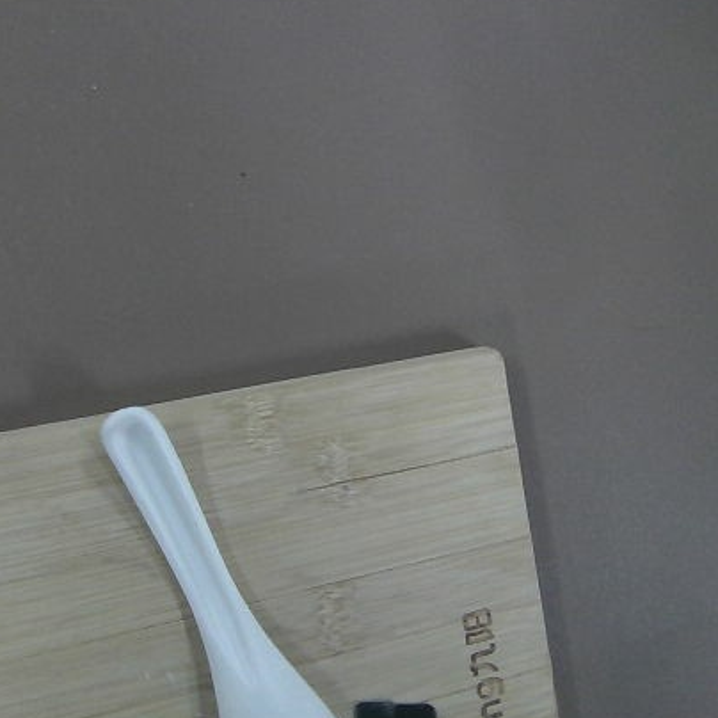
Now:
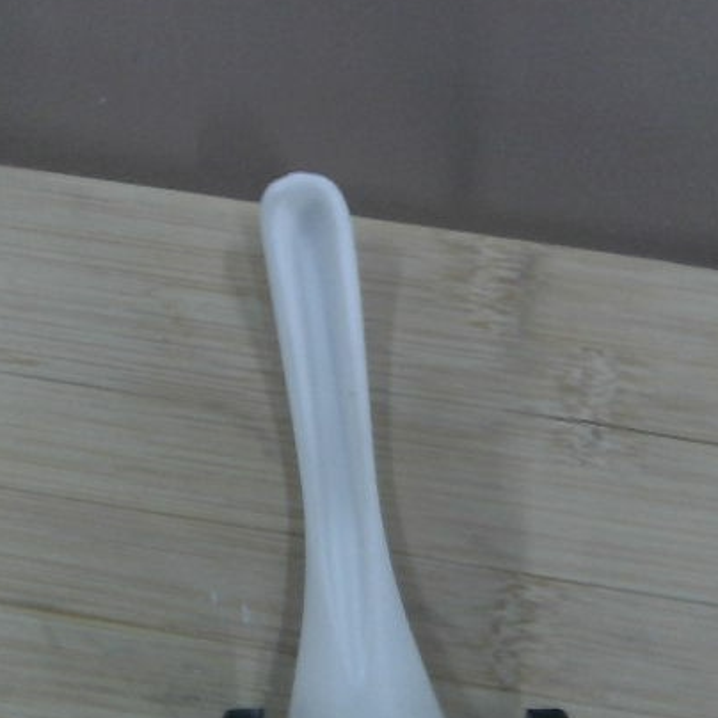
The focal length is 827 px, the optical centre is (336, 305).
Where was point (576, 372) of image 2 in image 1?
[323, 456]
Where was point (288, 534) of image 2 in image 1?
[182, 619]
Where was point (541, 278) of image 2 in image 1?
[286, 408]
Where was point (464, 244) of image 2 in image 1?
[234, 404]
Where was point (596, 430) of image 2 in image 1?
[344, 486]
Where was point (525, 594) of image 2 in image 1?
[332, 595]
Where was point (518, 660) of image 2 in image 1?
[339, 634]
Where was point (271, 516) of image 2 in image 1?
[167, 613]
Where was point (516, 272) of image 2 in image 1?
[271, 410]
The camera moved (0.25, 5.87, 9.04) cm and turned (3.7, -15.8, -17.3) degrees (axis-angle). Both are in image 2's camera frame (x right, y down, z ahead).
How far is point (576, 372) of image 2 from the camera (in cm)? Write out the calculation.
Same point in image 1: (323, 456)
Lens distortion: small
Corrected for the turn = (323, 456) rotated by (-3.7, 15.8, 17.3) degrees = (498, 540)
Disparity in y = 540 - 372 = 168 px
Pixels from centre = 540 - 305 = 235 px
Depth = (focal length * move down - pixels from centre * move ahead) / disparity = (827 * 5.87 - 235 * 9.04) / 168 = (4854.49 - 2124.4) / 168 = 2730.09 / 168 = 16.3 cm
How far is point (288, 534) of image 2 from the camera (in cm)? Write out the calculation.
Same point in image 1: (182, 619)
Lens distortion: small
Corrected for the turn = (182, 619) rotated by (-3.7, 15.8, 17.3) degrees = (314, 645)
Disparity in y = 645 - 534 = 111 px
Pixels from centre = 645 - 305 = 340 px
Depth = (focal length * move down - pixels from centre * move ahead) / disparity = (827 * 5.87 - 340 * 9.04) / 111 = (4854.49 - 3073.6) / 111 = 1780.89 / 111 = 16.0 cm
